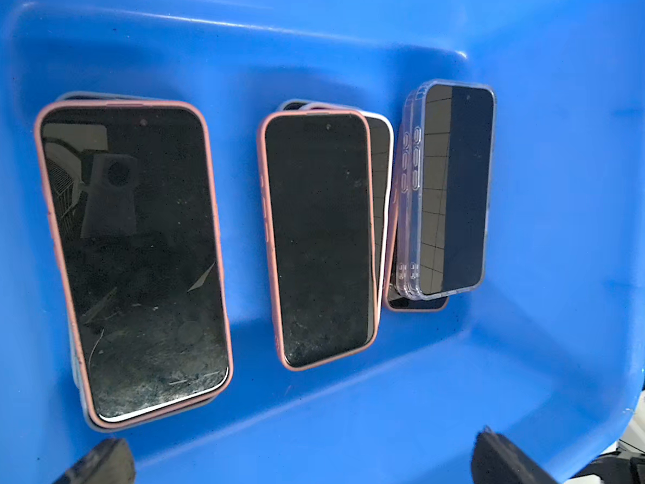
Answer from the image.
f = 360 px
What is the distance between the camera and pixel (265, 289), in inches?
9.8 inches, roughly.
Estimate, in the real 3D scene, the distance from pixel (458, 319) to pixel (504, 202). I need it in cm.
It's about 10.8 centimetres.
